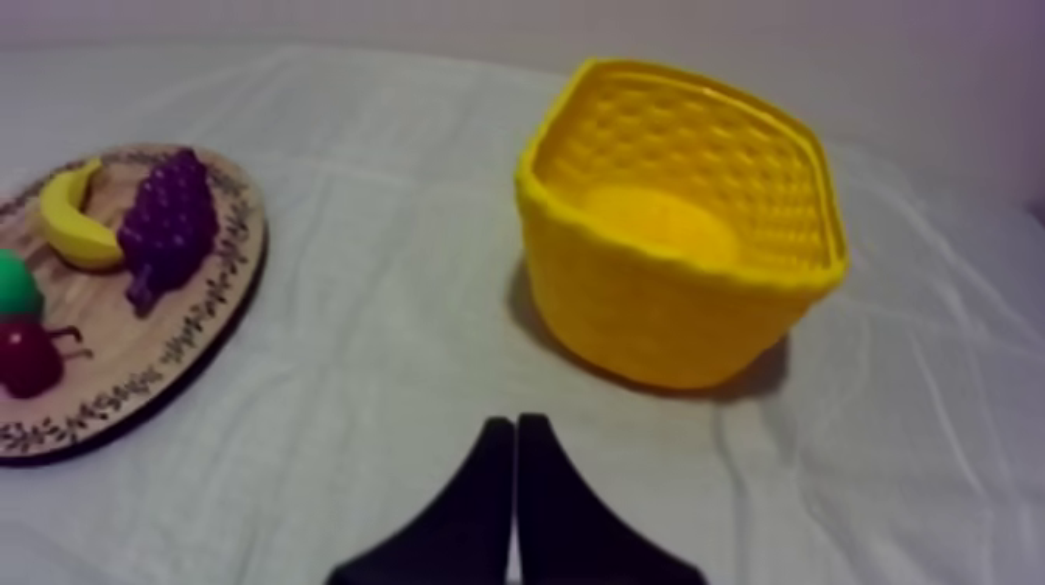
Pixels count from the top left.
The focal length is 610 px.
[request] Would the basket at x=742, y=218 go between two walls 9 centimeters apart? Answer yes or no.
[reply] no
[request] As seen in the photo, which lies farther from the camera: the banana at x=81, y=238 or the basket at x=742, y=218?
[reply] Probably the basket.
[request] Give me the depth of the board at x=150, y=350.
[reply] Estimated at 29.7 centimeters.
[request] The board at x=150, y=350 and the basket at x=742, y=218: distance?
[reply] Just about 41.7 centimeters.
